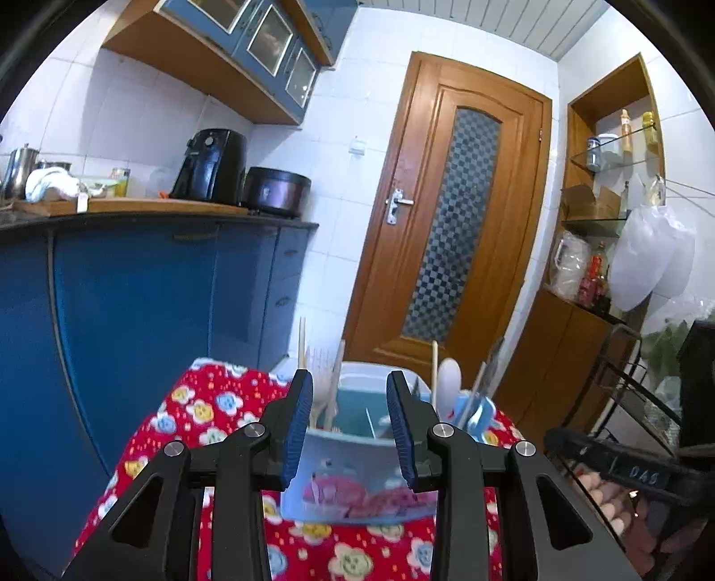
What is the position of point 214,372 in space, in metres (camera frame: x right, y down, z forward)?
(-0.218, 0.106, 0.393)

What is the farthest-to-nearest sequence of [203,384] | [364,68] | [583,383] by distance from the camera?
[364,68]
[583,383]
[203,384]

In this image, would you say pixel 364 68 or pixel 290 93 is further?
pixel 364 68

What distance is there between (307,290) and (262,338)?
418 millimetres

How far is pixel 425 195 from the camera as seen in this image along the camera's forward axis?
1.241 metres

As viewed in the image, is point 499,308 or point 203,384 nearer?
point 203,384

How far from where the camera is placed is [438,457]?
0.228ft

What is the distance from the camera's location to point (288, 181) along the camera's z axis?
42.35 inches

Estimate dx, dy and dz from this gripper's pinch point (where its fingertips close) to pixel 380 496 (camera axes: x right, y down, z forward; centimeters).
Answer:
(2.4, 12.2, 5.8)

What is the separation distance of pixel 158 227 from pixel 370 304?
3.618 feet

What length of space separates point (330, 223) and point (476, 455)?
1399 millimetres

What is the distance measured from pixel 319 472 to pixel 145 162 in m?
1.123

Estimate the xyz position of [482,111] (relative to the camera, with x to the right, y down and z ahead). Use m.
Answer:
(0.686, -1.025, 1.065)

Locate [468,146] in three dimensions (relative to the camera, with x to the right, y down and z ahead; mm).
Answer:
(589, -808, 1142)

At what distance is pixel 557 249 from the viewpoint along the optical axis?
3.271 ft

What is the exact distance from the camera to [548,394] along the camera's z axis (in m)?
0.836

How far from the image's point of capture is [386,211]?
1.289 meters

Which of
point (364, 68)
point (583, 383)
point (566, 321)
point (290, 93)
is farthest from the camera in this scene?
point (364, 68)

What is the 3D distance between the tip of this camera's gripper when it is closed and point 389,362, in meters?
1.384

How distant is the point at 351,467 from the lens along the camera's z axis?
17.5cm

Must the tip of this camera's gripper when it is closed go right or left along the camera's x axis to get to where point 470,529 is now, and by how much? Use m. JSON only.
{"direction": "right", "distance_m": 0.026}

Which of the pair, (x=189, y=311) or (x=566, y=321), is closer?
(x=189, y=311)

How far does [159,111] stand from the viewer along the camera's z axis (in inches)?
25.65

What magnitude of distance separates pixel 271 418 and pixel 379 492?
0.161 metres

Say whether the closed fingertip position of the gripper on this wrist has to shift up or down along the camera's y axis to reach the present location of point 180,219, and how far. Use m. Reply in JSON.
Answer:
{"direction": "up", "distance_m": 0.219}

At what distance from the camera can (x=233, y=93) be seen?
2.749ft

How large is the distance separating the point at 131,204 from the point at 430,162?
1.265m
